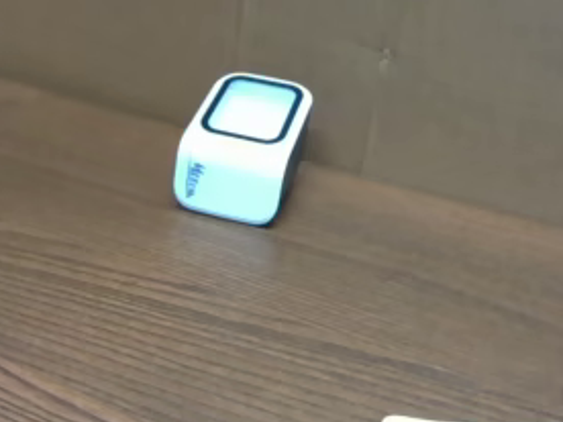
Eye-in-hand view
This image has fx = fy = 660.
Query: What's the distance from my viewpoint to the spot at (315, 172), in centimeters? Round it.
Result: The z-distance from the camera to the spot at (315, 172) is 65cm.
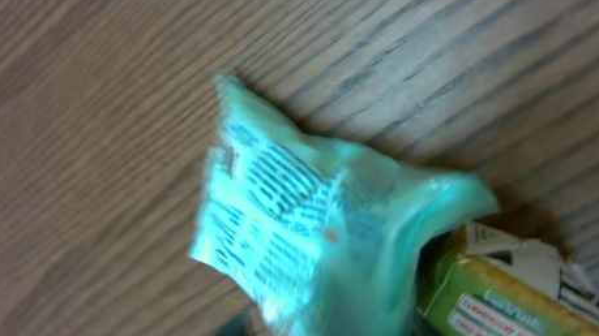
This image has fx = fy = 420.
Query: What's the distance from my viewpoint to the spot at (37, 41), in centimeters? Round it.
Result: The z-distance from the camera to the spot at (37, 41) is 21cm.
